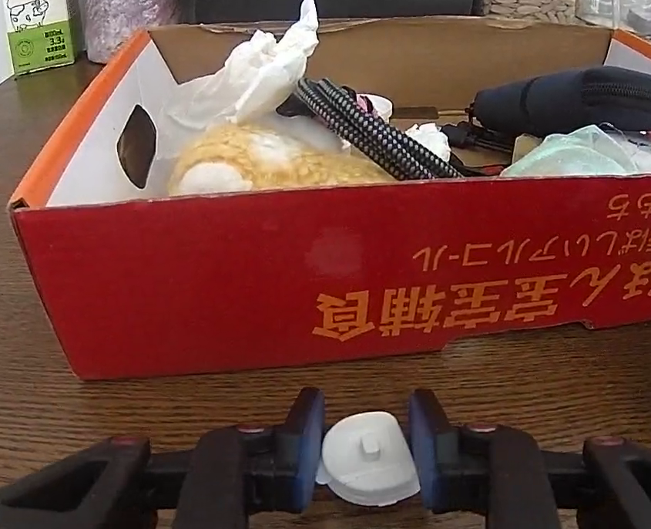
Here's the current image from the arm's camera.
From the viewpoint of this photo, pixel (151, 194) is 249 millimeters away.
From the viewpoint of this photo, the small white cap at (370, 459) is 137 millimeters away.
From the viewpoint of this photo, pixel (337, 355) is 193 millimeters away.
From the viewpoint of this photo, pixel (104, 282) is 163 millimeters away.
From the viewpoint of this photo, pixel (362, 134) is 193 millimeters away.
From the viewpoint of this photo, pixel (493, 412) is 177 millimeters away.
